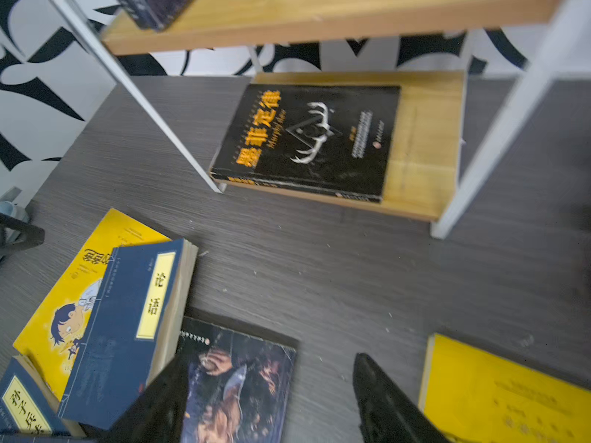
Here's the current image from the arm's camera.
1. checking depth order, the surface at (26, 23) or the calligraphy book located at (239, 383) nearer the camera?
the calligraphy book located at (239, 383)
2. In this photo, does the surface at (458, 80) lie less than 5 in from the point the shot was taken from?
no
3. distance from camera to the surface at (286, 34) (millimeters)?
roughly 143 mm
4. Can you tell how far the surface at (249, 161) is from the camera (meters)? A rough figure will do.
roughly 0.31 m
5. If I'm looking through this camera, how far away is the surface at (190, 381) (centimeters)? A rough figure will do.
roughly 24 cm
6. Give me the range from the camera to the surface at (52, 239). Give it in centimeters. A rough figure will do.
roughly 39 cm
